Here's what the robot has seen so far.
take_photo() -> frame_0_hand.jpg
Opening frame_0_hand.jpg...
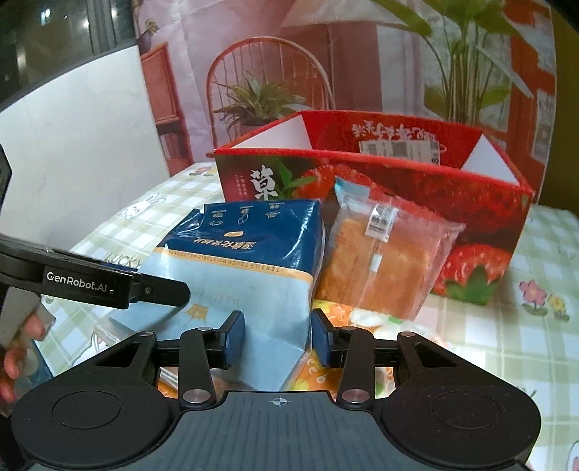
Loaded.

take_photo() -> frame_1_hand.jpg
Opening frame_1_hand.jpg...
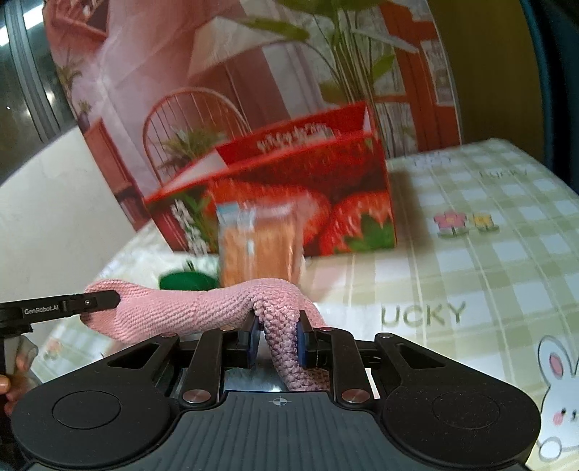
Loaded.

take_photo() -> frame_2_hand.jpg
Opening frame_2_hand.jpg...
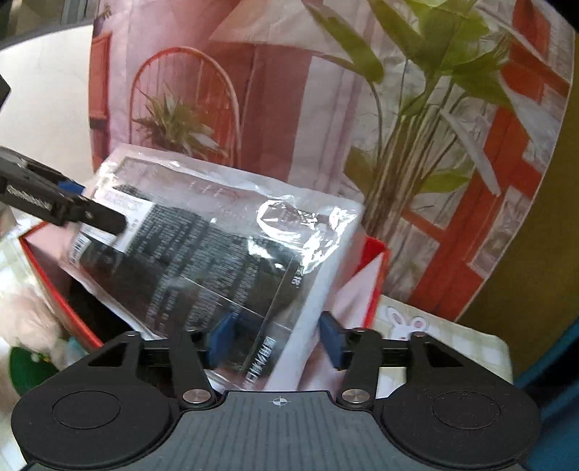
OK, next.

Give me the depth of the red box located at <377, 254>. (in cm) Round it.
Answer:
26 centimetres
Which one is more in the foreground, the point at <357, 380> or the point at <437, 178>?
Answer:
the point at <357, 380>
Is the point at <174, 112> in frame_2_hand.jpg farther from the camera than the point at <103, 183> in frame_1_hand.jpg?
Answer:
no
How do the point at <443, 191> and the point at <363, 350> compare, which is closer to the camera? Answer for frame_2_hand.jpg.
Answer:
the point at <363, 350>
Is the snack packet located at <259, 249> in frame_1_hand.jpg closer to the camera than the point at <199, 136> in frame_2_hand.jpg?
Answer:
yes
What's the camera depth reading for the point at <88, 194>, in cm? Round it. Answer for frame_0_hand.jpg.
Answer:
96 centimetres
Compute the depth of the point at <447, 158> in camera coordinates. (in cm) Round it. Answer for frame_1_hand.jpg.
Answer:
41 centimetres
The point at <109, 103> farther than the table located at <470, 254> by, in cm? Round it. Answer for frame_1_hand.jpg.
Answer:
51 centimetres
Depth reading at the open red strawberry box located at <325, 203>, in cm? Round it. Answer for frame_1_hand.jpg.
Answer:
27 centimetres
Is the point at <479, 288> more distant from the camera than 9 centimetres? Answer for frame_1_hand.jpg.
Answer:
yes
